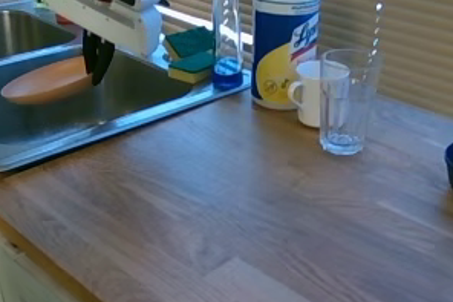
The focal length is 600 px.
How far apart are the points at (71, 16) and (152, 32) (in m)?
0.150
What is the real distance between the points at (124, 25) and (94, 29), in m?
0.064
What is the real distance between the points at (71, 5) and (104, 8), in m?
0.065
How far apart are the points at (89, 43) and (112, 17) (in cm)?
7.9
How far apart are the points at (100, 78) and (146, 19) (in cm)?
17.3
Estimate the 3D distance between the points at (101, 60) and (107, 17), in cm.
8.1
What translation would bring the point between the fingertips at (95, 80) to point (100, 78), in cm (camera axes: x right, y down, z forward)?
1.0, -0.1, -0.9
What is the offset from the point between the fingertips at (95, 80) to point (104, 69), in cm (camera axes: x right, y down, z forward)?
1.9, -1.4, -1.7
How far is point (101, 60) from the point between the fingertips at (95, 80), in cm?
5.3
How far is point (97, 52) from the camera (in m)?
0.968
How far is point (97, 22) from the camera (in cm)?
92.8
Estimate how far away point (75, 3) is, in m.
0.932
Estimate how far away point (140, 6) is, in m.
0.859
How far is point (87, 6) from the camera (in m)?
0.923
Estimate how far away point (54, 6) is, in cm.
95.6
